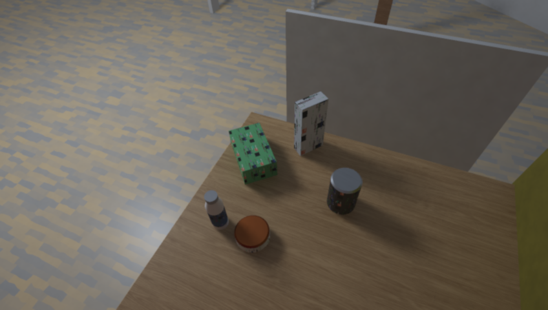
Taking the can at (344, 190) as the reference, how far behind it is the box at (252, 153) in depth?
around 14.3 centimeters
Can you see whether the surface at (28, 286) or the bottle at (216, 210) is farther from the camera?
the surface at (28, 286)
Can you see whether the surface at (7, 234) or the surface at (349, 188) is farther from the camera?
the surface at (7, 234)
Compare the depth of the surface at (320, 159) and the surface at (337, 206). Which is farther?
the surface at (320, 159)
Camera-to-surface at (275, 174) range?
around 87.6 centimeters
